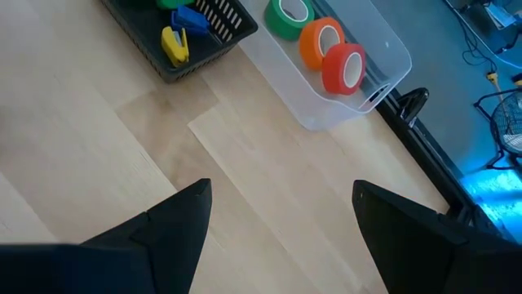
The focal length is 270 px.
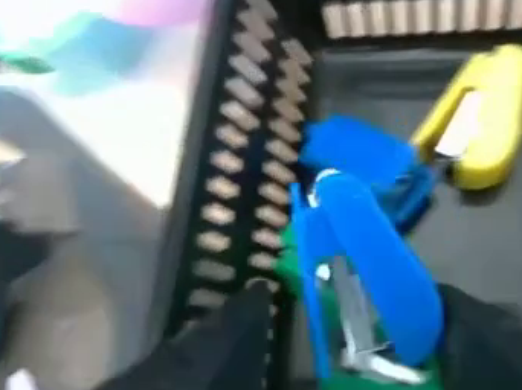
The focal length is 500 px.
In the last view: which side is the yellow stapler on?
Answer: Right
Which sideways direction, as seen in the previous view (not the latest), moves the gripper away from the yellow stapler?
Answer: Right
